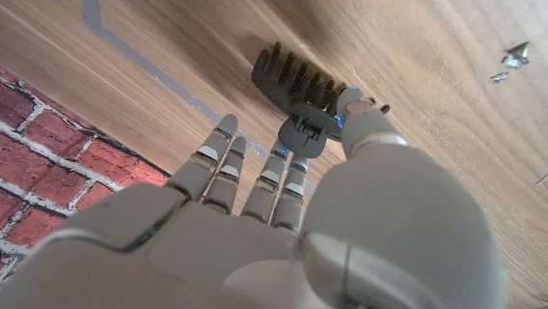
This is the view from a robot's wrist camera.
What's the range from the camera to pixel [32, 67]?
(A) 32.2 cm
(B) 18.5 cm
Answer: A
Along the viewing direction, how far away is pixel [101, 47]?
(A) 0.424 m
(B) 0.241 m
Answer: B
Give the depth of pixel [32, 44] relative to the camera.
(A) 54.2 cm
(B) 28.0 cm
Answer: B
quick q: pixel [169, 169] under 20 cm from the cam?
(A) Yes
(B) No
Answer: B
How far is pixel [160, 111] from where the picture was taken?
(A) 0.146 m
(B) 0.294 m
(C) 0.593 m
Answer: B
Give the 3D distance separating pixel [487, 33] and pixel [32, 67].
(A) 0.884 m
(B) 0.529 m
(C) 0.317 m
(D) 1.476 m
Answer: B
